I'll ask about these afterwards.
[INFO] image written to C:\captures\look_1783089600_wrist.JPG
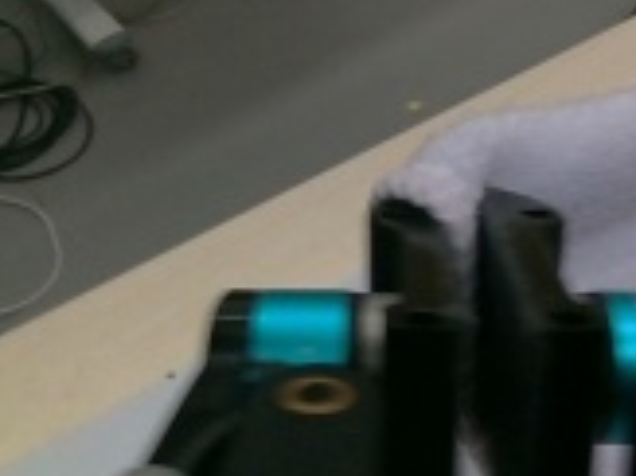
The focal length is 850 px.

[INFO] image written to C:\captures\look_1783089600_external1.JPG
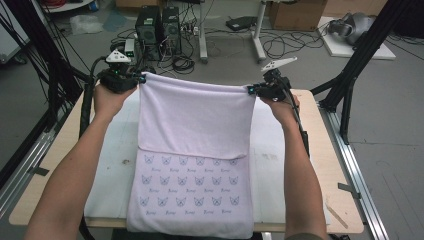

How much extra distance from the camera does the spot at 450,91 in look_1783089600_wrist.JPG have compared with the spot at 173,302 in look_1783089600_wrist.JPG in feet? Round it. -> About 3 feet.
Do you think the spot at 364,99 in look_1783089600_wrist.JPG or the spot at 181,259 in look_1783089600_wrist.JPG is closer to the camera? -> The spot at 181,259 in look_1783089600_wrist.JPG is closer to the camera.
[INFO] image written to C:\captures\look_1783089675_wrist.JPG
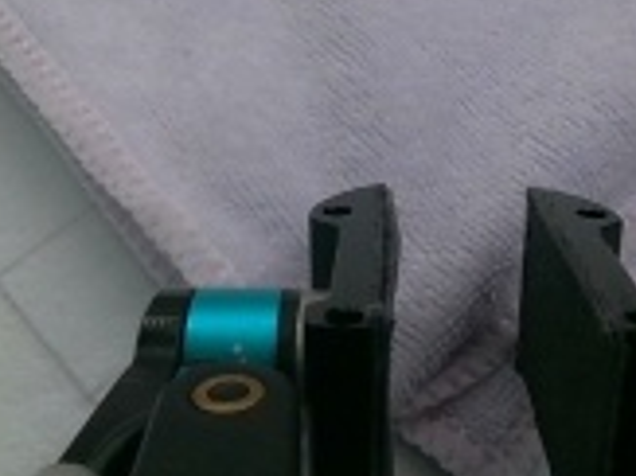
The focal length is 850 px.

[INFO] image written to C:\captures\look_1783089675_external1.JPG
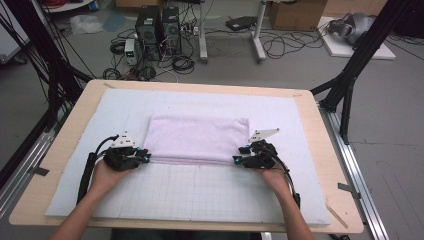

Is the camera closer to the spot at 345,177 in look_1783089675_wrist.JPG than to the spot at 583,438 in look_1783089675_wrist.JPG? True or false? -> False.
